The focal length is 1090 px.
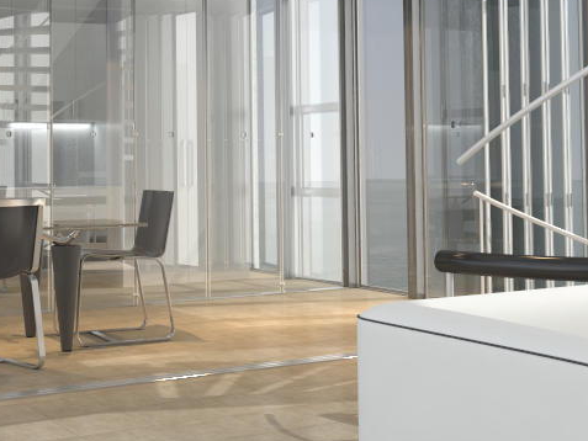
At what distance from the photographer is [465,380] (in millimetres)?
2625

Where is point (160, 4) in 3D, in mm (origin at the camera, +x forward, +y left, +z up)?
(8486, 1050, 1706)

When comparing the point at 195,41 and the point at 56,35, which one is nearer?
the point at 56,35

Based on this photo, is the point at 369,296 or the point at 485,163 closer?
the point at 485,163

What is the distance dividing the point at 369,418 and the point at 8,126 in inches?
219

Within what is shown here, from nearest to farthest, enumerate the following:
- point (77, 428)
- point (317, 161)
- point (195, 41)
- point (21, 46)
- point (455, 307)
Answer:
1. point (455, 307)
2. point (77, 428)
3. point (21, 46)
4. point (195, 41)
5. point (317, 161)

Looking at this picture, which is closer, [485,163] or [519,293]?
[519,293]

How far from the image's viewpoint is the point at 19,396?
5.17m

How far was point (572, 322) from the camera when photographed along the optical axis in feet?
10.4

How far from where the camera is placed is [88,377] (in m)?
5.67

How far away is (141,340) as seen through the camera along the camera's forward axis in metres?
6.75

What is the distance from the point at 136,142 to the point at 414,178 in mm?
2221

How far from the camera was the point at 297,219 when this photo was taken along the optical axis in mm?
9258

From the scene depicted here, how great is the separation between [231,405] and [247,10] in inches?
184

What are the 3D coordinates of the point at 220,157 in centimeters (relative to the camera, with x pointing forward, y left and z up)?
(886, 60, 52)

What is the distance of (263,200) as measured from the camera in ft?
29.7

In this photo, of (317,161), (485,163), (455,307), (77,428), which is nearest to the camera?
(455,307)

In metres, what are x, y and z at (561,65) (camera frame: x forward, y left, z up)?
(7.09, -1.72, 1.00)

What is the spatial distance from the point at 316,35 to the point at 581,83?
2.78 meters

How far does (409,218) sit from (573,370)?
6.50 meters

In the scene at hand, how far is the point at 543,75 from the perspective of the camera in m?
7.00

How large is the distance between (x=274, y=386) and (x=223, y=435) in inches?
38.9

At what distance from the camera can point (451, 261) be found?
4.85 metres
